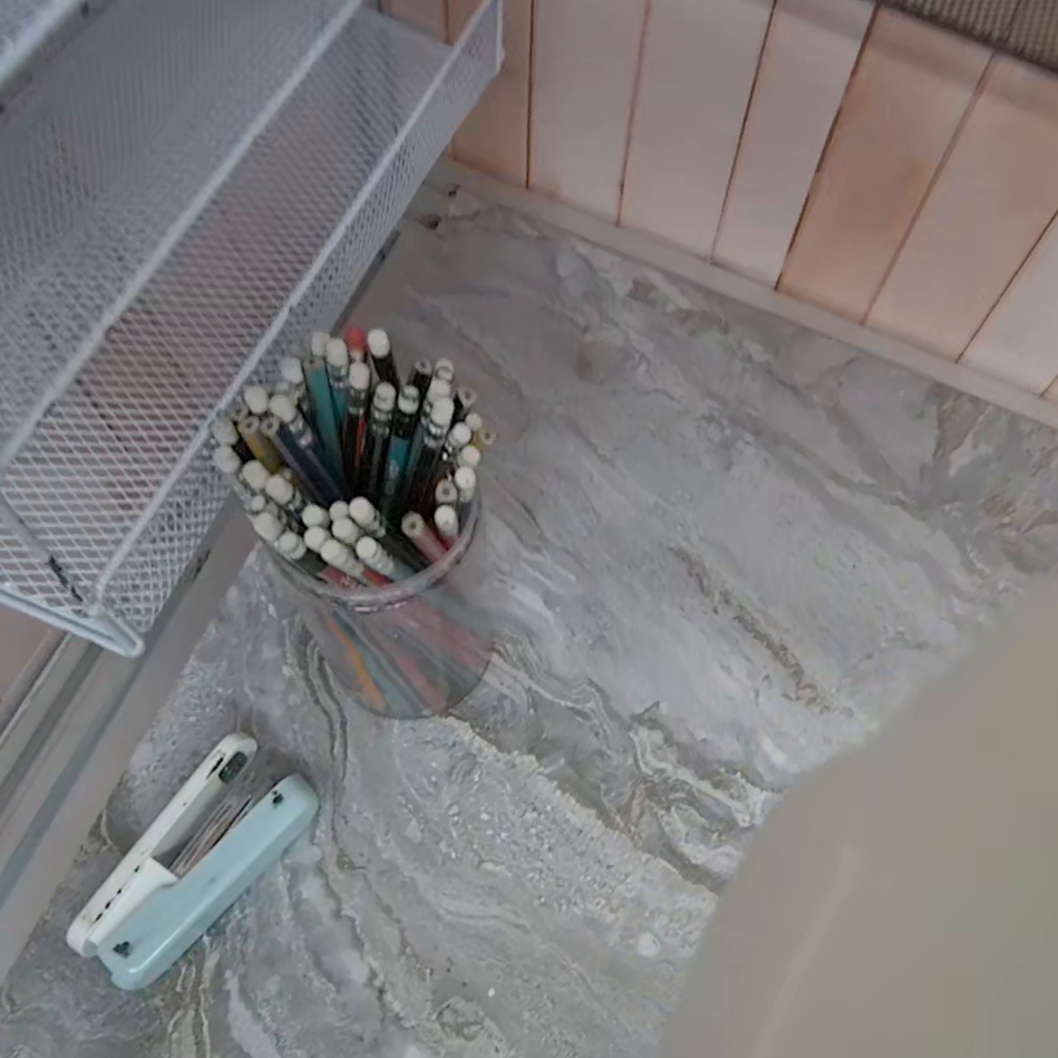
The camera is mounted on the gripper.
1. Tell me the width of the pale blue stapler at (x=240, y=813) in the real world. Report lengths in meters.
0.049 meters
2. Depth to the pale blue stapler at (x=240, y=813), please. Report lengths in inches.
15.7 inches
